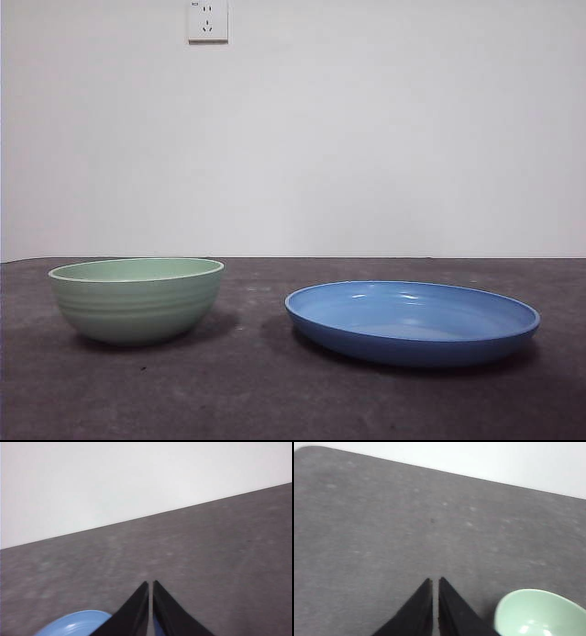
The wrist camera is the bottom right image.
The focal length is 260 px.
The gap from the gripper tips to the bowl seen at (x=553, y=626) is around 26.3 cm.
